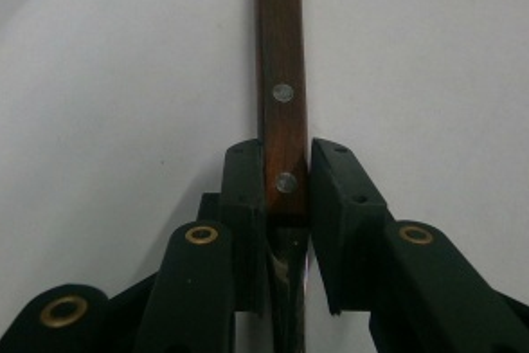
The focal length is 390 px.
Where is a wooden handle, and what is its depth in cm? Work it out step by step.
Pixel: (279, 71)
Endpoints: (258, 83), (303, 81)
Apparent size = √((303 - 258)² + (83 - 81)²) = 45 px
Physical size ≈ 1.1 cm
Depth = focal length · physical size / apparent size = 390 · 1.1 / 45 = 9.5 cm
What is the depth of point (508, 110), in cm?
12.5
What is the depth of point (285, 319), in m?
0.083
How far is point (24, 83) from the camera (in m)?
0.121
